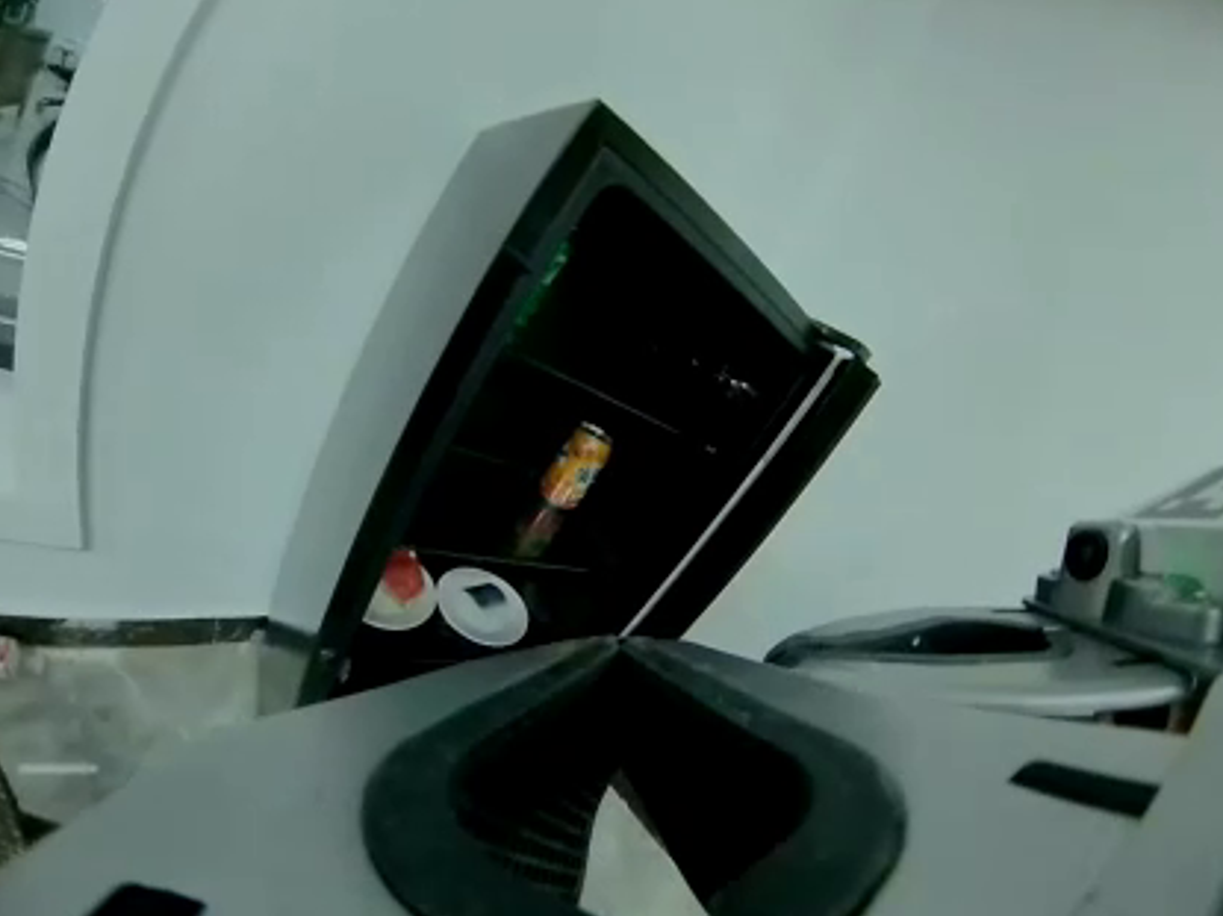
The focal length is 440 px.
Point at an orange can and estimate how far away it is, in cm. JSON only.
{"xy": [587, 446], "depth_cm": 55.6}
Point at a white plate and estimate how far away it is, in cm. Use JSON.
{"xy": [496, 622], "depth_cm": 58.3}
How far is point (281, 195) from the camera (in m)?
0.372
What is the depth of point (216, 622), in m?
0.595
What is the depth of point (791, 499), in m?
0.446
